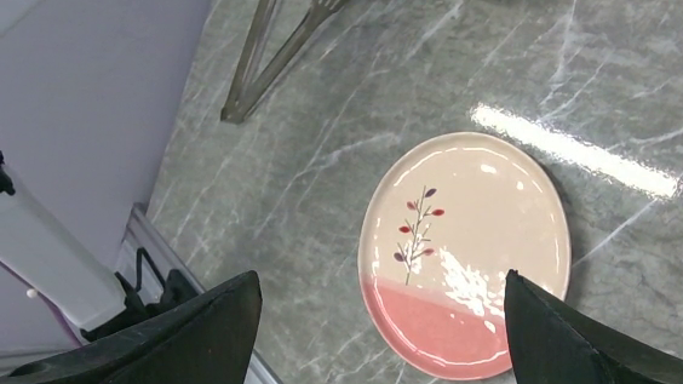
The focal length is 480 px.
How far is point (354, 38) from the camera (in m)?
0.525
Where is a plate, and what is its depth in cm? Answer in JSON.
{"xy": [464, 210], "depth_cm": 40.9}
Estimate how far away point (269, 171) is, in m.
0.601
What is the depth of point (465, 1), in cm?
43.6
